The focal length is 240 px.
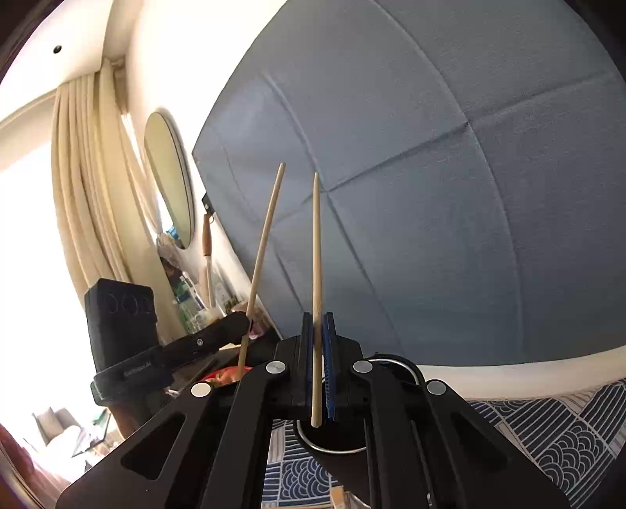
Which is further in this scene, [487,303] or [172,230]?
[172,230]

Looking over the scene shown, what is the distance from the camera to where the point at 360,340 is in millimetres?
425

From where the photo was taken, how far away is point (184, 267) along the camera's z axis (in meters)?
1.063

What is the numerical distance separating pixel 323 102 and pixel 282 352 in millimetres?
302

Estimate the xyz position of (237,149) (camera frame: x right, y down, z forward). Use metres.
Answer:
(-0.148, -0.221, 0.429)

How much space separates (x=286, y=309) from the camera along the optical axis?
564 mm

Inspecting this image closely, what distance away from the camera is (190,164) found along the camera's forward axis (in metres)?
0.612

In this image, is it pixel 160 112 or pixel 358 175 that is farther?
pixel 160 112

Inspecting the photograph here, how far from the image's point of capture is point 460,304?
0.850 feet

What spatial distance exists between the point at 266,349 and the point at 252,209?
0.388 meters

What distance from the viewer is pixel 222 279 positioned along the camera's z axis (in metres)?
0.770

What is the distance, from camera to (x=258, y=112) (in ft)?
1.146

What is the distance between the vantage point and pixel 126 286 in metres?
0.179

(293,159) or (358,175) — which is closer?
(358,175)

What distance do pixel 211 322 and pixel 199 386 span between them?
822 mm

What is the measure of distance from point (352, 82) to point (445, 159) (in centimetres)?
14.3

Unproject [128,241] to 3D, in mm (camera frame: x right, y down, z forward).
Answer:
(-893, -92, 926)
